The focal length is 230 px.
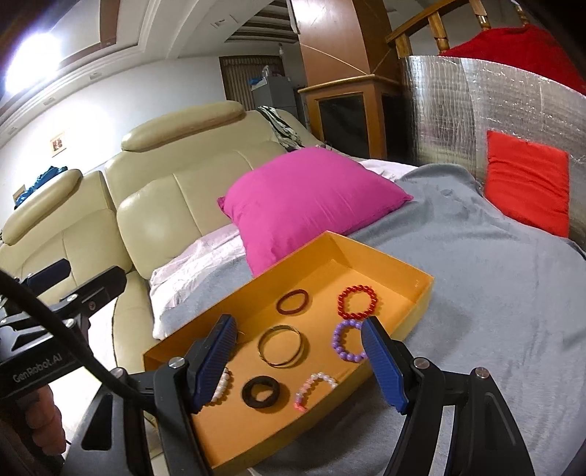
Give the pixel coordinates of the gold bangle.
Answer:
(279, 345)

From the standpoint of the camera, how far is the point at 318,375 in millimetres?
236

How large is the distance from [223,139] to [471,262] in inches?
33.98

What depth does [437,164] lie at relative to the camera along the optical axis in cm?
55.0

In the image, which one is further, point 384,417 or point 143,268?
point 143,268

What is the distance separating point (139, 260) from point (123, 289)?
22.59 inches

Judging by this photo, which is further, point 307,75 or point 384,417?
point 307,75

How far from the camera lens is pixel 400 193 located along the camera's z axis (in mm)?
479

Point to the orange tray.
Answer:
(421, 293)

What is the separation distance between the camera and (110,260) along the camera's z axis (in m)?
0.582

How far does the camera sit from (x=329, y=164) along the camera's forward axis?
0.510 meters

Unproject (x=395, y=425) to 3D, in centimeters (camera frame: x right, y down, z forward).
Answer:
(10.0, 17.0, 16.5)

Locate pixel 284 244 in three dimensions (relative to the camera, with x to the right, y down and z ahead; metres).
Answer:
(-0.021, -0.025, 0.392)

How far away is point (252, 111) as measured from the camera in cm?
87.4

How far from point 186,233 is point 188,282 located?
0.201 m

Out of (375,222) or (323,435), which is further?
(375,222)

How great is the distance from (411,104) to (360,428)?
1158mm

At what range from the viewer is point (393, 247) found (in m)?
0.423

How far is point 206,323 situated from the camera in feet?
0.977
